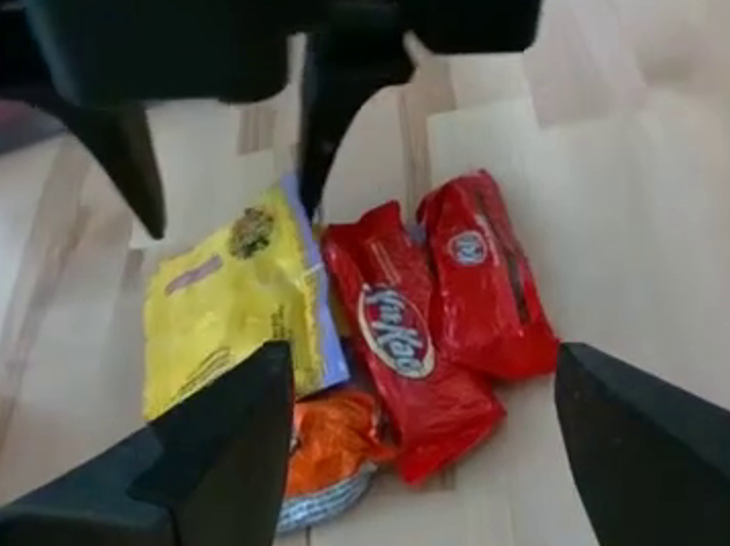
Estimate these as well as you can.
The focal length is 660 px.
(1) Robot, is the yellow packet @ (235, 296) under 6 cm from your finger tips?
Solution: no
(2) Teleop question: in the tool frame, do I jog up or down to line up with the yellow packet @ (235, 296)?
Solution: down
